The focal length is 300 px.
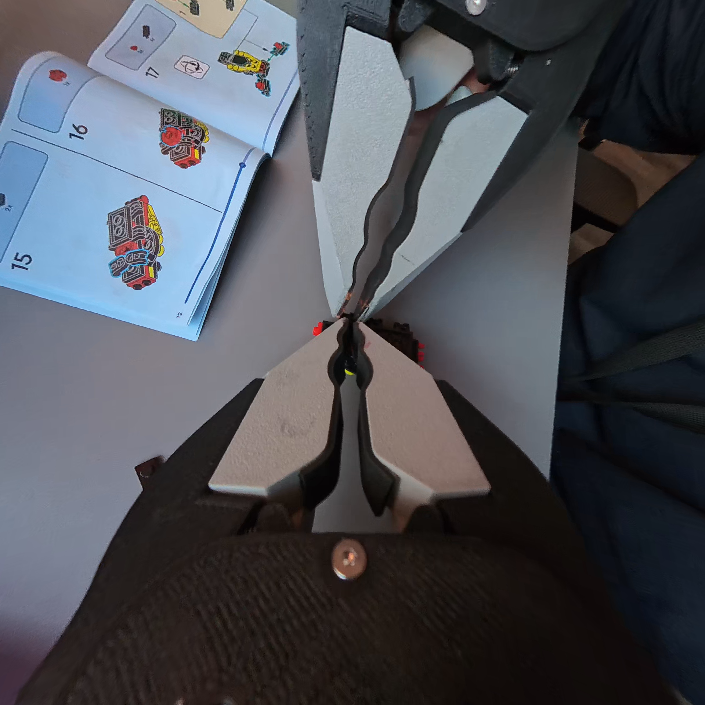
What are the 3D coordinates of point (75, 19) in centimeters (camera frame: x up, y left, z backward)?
(19.0, 15.8, -16.9)

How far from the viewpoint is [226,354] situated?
0.152 m

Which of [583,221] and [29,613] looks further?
[583,221]

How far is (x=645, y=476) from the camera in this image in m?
0.201

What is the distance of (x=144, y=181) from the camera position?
142mm

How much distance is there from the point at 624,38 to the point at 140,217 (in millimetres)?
385

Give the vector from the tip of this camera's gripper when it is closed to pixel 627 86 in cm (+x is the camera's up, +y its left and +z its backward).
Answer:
(21.9, -24.2, -10.7)

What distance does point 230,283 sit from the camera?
0.529 ft

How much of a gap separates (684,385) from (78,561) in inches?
13.52

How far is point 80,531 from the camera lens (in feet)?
0.385

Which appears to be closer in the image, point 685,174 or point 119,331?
point 119,331

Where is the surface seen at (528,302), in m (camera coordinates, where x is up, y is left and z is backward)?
(0.039, -0.139, -0.233)

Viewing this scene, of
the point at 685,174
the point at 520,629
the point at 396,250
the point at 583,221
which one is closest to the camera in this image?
the point at 520,629

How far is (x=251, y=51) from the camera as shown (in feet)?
0.663

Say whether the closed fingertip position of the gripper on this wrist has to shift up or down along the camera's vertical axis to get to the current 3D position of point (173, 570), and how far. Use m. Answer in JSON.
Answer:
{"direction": "down", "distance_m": 0.051}

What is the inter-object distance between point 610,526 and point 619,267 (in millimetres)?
199

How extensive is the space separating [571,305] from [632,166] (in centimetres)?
209.0

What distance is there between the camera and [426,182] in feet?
0.357

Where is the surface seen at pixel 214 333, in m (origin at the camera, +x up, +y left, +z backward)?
(0.010, 0.071, -0.152)

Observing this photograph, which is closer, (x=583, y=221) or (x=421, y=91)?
(x=421, y=91)

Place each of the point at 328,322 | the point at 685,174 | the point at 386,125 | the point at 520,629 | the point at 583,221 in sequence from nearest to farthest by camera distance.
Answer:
the point at 520,629
the point at 386,125
the point at 328,322
the point at 685,174
the point at 583,221

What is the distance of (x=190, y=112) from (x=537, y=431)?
299mm

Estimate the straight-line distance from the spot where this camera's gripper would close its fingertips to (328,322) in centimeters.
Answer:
1.4

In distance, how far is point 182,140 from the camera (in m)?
0.149

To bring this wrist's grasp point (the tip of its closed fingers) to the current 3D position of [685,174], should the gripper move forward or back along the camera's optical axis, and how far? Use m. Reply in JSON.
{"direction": "forward", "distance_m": 0.076}

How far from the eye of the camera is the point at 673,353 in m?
0.199

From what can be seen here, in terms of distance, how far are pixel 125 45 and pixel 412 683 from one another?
0.964 ft
